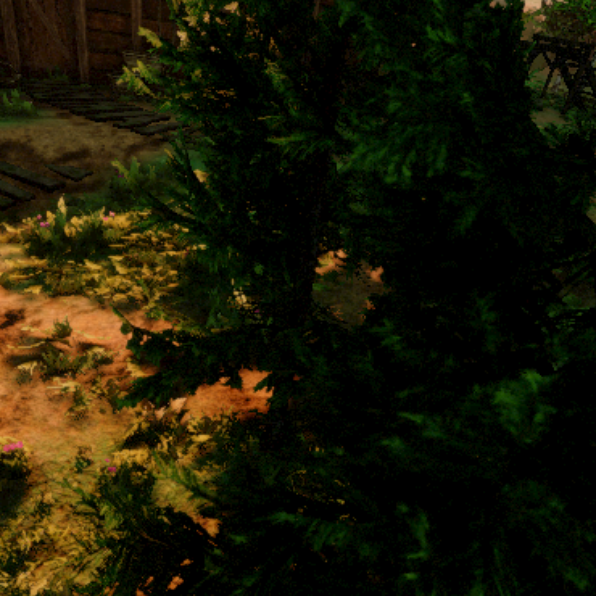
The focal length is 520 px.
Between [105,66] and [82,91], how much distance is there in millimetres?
1075

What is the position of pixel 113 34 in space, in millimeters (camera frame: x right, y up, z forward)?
(-4069, 5590, 12366)

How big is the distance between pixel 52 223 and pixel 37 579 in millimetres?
4272

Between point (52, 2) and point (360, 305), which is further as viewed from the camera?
point (52, 2)

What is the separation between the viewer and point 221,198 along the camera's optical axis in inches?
99.3

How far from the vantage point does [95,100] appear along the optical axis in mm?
11060

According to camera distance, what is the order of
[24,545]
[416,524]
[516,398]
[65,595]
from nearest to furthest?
[516,398] < [416,524] < [65,595] < [24,545]

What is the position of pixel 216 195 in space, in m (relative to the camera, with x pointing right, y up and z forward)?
(-0.38, 0.45, 2.51)

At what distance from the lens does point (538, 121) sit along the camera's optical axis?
1676 centimetres

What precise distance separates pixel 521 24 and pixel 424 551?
1279 mm

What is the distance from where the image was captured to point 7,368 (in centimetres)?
408

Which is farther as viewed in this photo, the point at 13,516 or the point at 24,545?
the point at 13,516

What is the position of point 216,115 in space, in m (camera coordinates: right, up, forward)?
(-0.31, 0.67, 2.10)

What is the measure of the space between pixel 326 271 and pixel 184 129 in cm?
537

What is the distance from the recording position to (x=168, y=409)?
3.67 m

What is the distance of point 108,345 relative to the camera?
4.52 meters

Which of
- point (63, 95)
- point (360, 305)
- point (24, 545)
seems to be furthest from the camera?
point (63, 95)

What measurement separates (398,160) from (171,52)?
1898mm

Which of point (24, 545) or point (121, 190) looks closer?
point (24, 545)

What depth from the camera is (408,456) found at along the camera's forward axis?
1.45ft

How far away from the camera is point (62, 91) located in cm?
1132

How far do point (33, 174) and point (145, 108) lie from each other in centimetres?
426

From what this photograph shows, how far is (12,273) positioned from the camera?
541cm
